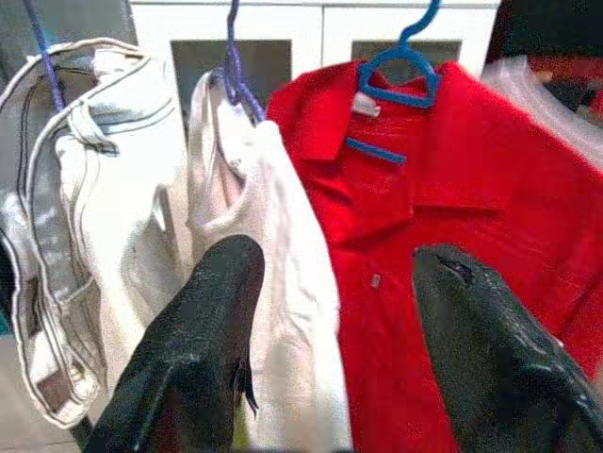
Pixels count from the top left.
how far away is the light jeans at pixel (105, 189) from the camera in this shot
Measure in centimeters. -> 23.3 cm
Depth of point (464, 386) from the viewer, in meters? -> 0.073 m
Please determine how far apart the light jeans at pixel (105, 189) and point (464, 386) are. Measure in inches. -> 9.0 in
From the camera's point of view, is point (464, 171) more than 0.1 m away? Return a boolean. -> True
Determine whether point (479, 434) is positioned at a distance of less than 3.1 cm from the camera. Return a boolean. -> False
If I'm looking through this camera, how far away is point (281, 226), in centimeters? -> 26.8 cm
